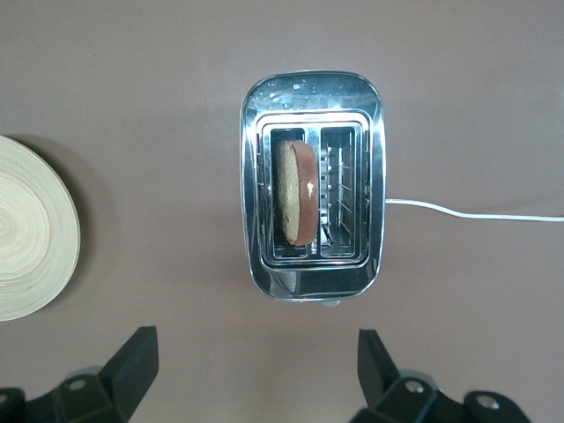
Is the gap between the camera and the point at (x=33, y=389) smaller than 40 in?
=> yes
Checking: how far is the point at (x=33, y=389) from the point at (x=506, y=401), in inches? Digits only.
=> 30.6
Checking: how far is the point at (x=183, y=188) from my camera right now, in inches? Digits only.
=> 21.5
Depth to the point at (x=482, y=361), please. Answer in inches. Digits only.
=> 23.5
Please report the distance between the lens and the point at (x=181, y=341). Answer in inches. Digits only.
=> 23.3
